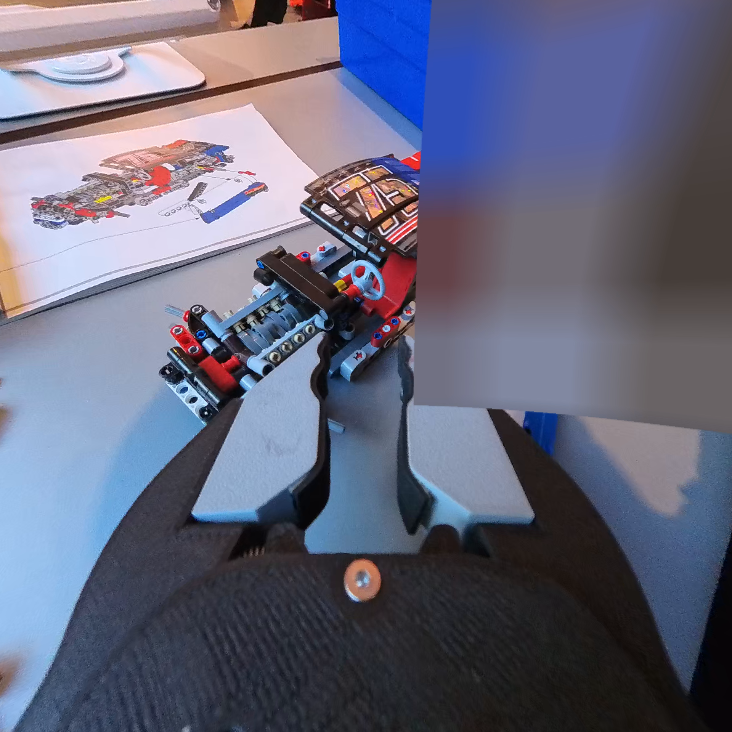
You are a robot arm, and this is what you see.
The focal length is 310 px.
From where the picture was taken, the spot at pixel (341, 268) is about 0.195 m away.
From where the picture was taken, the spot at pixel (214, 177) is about 0.275 m away.
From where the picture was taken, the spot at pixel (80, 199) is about 0.239 m away.
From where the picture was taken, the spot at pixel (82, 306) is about 0.197 m away.
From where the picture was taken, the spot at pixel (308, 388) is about 0.097 m away.
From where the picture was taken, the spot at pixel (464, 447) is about 0.078 m away.
